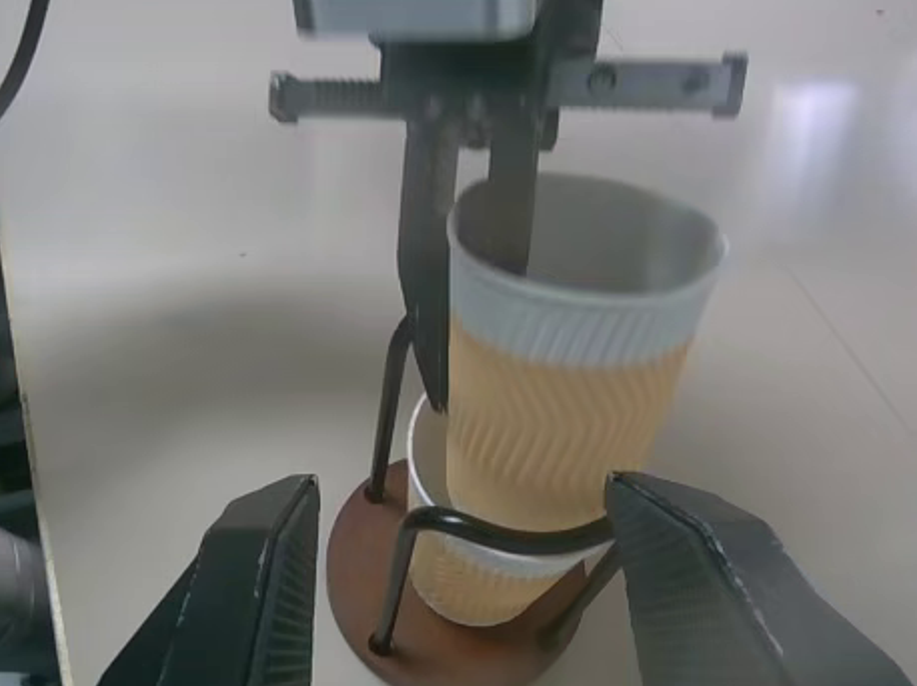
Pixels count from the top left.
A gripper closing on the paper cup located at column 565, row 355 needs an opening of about 5.6 centimeters.
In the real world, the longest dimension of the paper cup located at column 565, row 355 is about 8.8 centimeters.
